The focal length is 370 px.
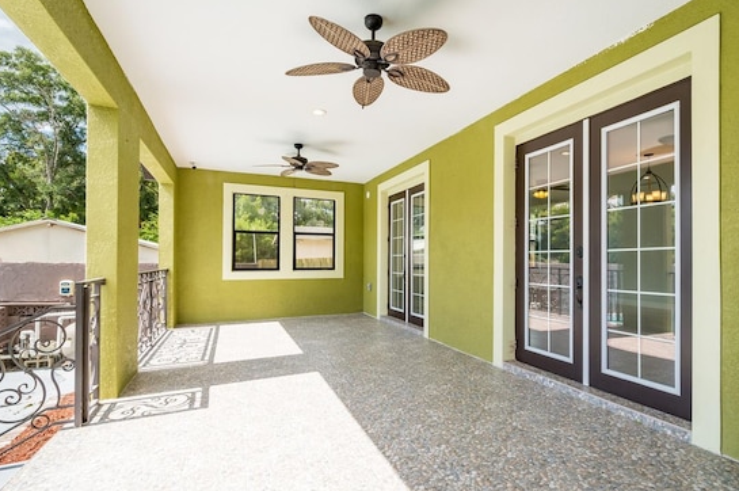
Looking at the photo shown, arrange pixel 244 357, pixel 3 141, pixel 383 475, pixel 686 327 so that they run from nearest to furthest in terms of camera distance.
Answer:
1. pixel 383 475
2. pixel 686 327
3. pixel 244 357
4. pixel 3 141

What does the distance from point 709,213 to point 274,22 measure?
297 centimetres

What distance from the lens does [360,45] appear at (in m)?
2.31

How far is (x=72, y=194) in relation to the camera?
515 inches

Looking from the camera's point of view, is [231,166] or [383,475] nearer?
[383,475]

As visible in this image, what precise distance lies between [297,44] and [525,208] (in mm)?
2529

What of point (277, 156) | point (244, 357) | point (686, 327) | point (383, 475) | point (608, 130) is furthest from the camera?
point (277, 156)

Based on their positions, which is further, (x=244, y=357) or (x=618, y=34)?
(x=244, y=357)

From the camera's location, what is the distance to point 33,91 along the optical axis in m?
12.9

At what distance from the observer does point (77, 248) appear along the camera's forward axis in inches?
293

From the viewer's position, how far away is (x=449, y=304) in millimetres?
4660

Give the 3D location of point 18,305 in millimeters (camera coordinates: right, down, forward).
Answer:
(-5364, 943, 5990)

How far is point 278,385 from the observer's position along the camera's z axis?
328cm

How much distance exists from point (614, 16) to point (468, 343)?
3.30 m

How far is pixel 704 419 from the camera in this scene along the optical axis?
78.3 inches

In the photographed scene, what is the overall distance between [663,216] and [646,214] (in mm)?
123

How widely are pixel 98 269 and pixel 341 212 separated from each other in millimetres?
4819

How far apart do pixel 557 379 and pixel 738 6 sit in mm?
2781

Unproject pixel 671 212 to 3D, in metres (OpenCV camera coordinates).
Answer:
(2.07, -0.22, 2.38)

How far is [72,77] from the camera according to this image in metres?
2.70

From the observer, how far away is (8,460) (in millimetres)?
2580

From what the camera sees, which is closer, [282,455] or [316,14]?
[282,455]

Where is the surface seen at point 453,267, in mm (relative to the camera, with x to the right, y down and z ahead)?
(1085, 292, 4601)
